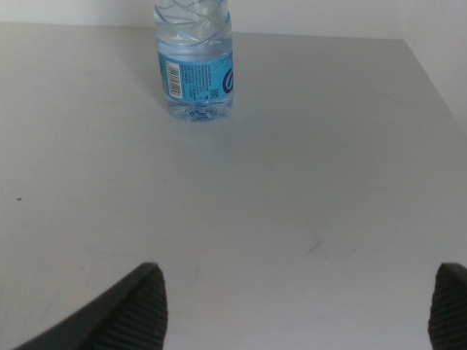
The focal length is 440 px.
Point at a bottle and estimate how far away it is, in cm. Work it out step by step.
Position in the image: (193, 20)
Endpoints: (160, 61), (232, 59)
Size in pixels = √((232 - 160)² + (61 - 59)²) = 72 px
Real size ≈ 6.4 cm
Depth = focal length × real size / size in pixels = 440 × 6.4 / 72 = 39.1 cm
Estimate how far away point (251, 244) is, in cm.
30.0
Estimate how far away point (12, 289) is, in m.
0.260
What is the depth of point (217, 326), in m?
0.248
